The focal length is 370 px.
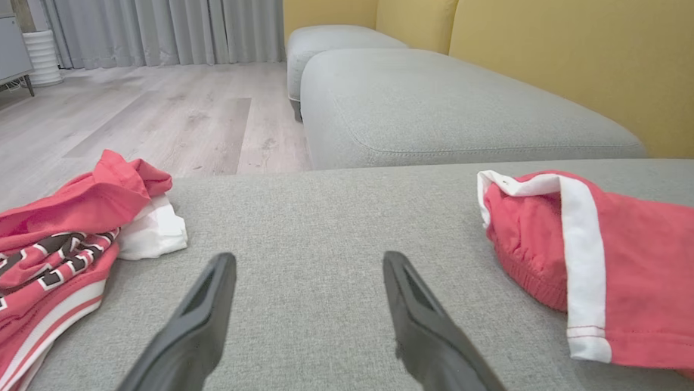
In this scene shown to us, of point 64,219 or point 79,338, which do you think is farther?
point 64,219

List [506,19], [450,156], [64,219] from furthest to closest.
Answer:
[506,19], [450,156], [64,219]

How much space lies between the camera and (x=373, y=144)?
2.130 ft

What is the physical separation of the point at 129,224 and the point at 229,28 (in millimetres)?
3588

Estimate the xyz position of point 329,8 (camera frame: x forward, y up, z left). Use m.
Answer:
(2.766, 1.327, 0.129)

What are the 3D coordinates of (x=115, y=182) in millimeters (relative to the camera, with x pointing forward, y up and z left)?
(276, 11, 183)

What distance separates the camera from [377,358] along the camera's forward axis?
0.656ft

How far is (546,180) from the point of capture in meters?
0.255

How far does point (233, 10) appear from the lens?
3.353m

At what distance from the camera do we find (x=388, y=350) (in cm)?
20.5

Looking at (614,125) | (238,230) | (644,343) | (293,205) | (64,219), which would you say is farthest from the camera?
(614,125)

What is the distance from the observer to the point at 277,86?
8.501 feet

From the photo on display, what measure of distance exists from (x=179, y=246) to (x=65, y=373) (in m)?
0.119

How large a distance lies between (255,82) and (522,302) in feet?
9.022

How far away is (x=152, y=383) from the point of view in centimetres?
5.8

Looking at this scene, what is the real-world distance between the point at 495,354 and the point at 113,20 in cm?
401.4

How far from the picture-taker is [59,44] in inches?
123.98

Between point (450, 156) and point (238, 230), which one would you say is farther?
point (450, 156)

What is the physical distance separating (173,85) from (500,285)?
9.319 ft

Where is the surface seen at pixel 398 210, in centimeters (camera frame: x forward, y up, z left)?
(34.5, -1.4, -4.6)

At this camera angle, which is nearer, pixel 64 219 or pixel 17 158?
pixel 64 219

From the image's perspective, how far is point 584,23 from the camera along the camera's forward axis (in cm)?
93.8

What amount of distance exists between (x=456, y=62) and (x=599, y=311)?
1.212 m
